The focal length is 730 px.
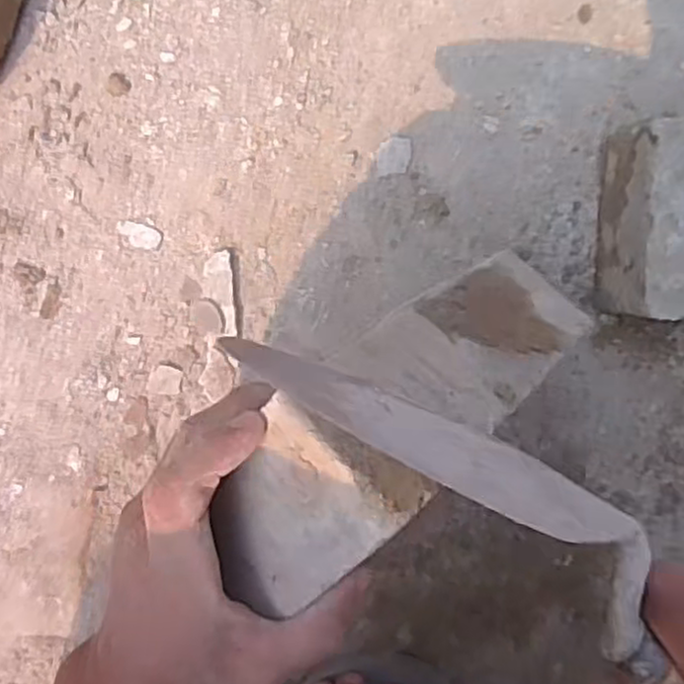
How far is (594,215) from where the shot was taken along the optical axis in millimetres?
469

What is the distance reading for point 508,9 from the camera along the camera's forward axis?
455mm

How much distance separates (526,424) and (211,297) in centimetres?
21.5

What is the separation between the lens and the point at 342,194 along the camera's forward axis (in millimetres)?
453

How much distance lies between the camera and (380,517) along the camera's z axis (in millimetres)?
246

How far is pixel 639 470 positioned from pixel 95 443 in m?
0.345

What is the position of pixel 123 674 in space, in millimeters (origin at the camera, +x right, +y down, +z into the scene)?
(-86, 128, 277)

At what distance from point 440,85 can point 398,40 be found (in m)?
0.038

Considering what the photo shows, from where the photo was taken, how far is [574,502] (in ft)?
0.783

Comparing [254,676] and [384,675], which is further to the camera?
[384,675]

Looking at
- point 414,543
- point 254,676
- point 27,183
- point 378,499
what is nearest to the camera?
point 378,499

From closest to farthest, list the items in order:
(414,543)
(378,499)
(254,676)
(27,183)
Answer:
1. (378,499)
2. (254,676)
3. (27,183)
4. (414,543)

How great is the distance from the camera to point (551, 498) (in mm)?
232

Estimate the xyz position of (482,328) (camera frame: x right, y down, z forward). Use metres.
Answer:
(0.060, -0.007, 0.339)

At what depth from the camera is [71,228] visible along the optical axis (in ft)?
1.433

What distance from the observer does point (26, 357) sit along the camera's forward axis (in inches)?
17.36

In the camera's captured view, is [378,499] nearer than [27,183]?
Yes

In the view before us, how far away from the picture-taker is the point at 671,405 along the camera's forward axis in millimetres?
495

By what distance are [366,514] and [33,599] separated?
0.317 metres

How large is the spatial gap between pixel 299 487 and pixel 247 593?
61 mm

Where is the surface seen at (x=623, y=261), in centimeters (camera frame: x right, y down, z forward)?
(15.5, -4.7, 44.1)

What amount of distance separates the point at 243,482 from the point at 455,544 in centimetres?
24.9
